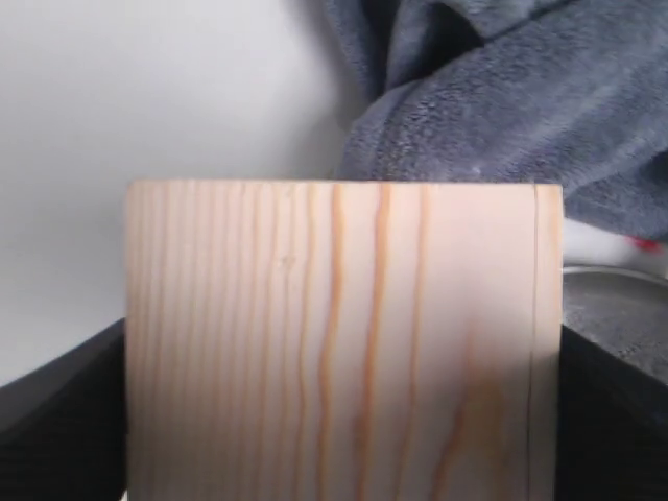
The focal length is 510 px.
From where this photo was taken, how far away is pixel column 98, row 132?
The depth at pixel column 98, row 132 is 22.5 cm.
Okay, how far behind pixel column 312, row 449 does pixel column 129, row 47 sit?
The depth gap between pixel column 312, row 449 and the farther pixel column 129, row 47 is 13.6 cm.
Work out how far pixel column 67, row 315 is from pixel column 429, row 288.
The estimated distance from pixel column 429, row 288 to pixel column 67, row 315 is 19.0 cm.
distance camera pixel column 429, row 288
As far as I can tell, pixel column 429, row 288 is 9.2 cm from the camera.
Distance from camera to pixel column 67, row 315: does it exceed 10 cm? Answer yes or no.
yes
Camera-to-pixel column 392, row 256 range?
Along the camera's viewing axis, pixel column 392, row 256 is 9.1 cm out.
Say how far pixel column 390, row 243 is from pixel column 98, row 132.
Straight-line distance, pixel column 390, row 243 to pixel column 98, row 132: 18.0 cm.
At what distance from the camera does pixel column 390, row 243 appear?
From where the picture was taken, pixel column 390, row 243 is about 9.1 cm away.
